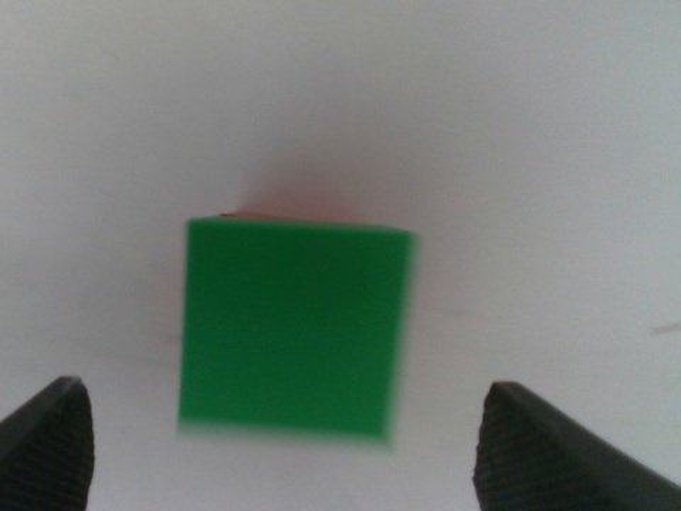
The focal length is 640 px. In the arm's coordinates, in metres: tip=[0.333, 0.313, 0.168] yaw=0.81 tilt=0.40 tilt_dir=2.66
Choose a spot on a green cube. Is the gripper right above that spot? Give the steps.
Green cube: at (295, 327)
Where the gripper would land: (296, 386)
Error right in the image ≈ 0.000 m
Error up in the image ≈ 0.015 m
Image right, in the arm's axes = (cos(yaw), sin(yaw)) = (cos(0.81), sin(0.81)) = (0.689, 0.724)
Image up, in the arm's axes = (-sin(yaw), cos(yaw)) = (-0.724, 0.689)
Move = error right · image right + error up · image up = 0.000 · (0.689, 0.724) + 0.015 · (-0.724, 0.689) = (-0.011, 0.010) m
Goal = tip + move = (0.333, 0.313) + (-0.011, 0.010) = (0.322, 0.323) m
Length of the move = √((-0.011)² + 0.010²) = 0.015 m
Lined up (within 0.02 m)? 0.015 < 0.02, so yes
